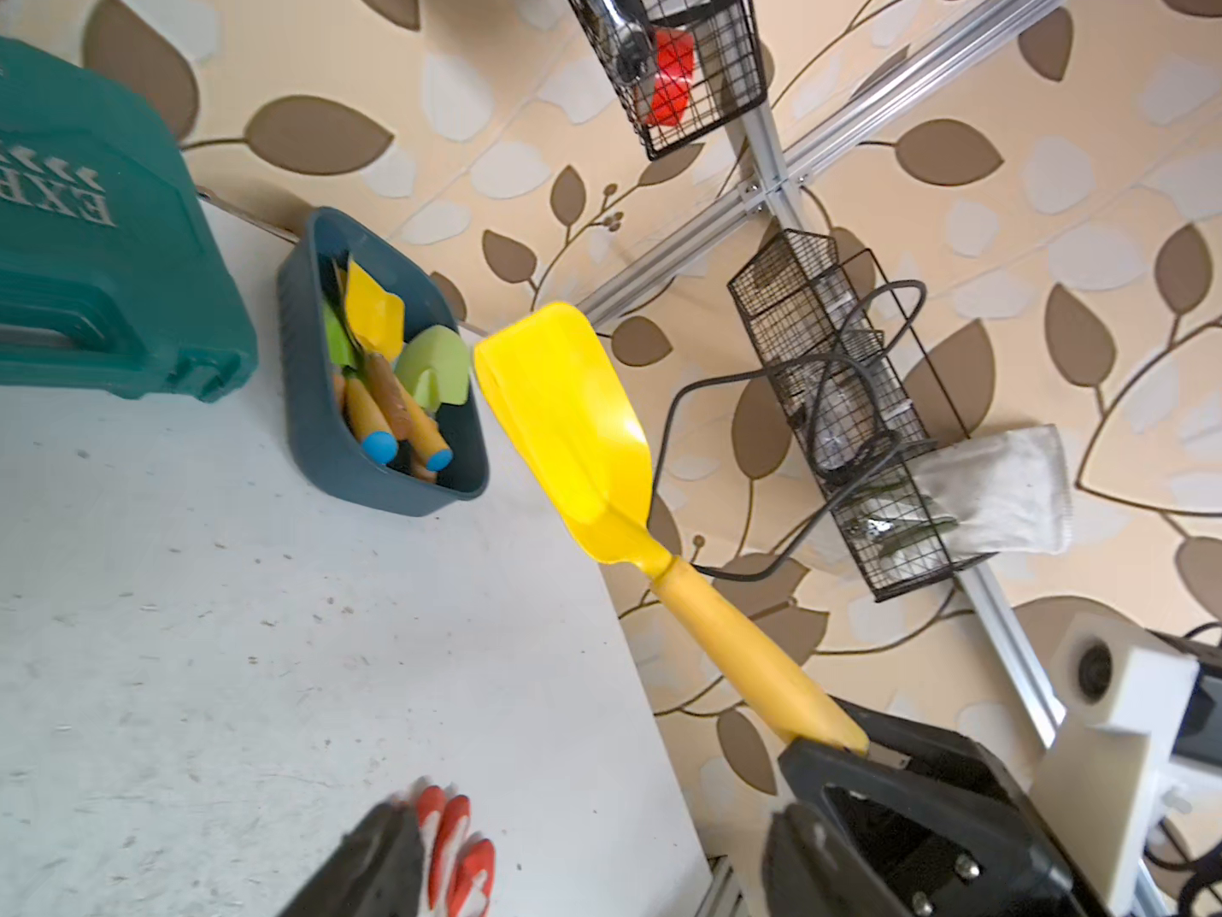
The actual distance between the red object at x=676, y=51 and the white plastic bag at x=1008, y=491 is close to 19.6 inches.
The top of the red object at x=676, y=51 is 14.0 inches above the table.
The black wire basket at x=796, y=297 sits 26.8 inches from the camera.
